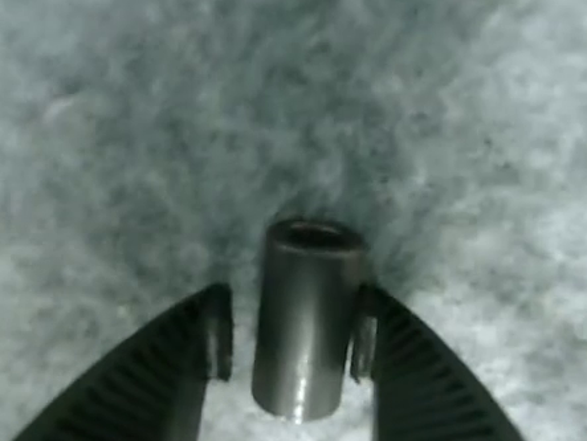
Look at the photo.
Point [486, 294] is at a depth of 11.9 centimetres.
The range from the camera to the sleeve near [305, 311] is 10.2 centimetres.
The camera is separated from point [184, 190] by 11.0 centimetres.
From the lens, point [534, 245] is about 11.5 centimetres away.
